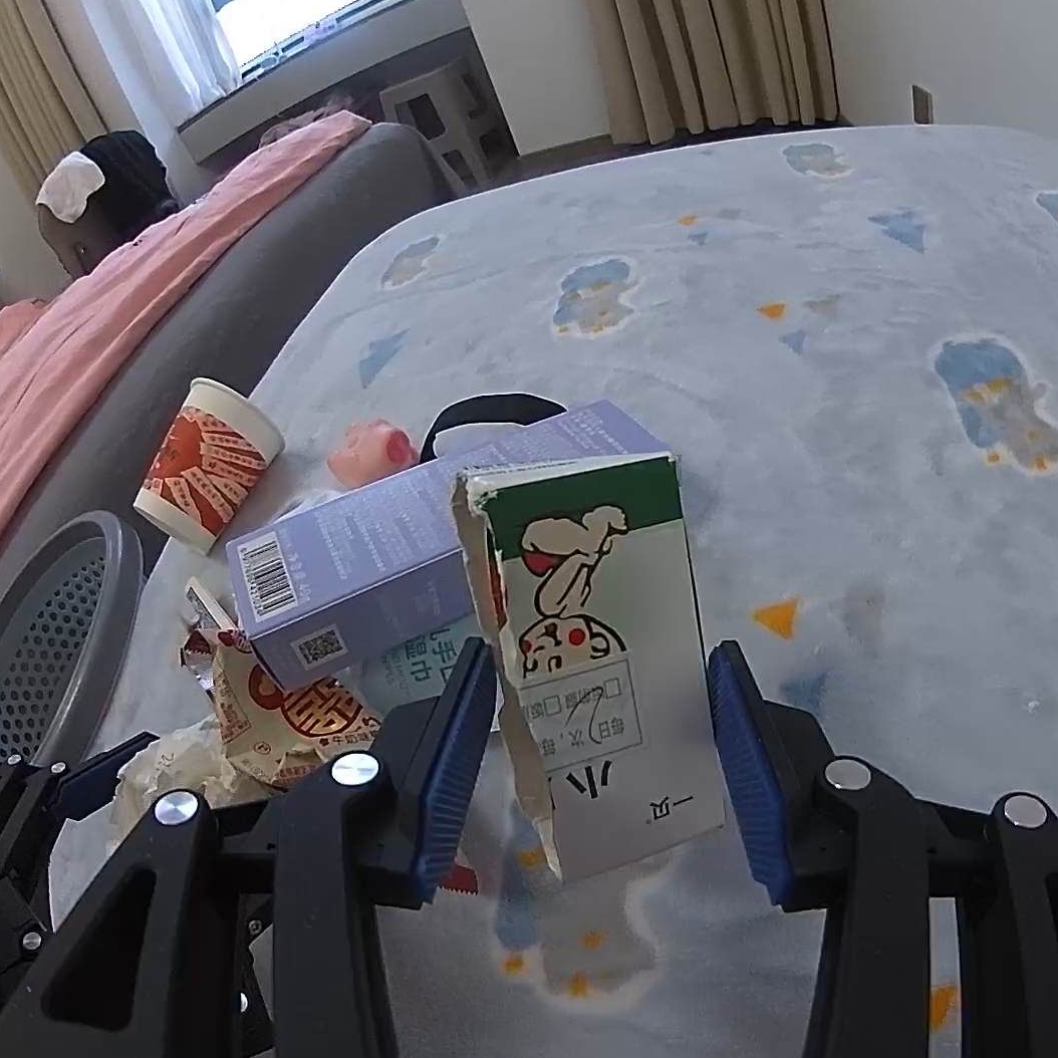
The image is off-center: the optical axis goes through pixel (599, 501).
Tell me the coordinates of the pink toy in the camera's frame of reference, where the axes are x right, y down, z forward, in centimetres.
(-10.3, -2.2, 26.5)
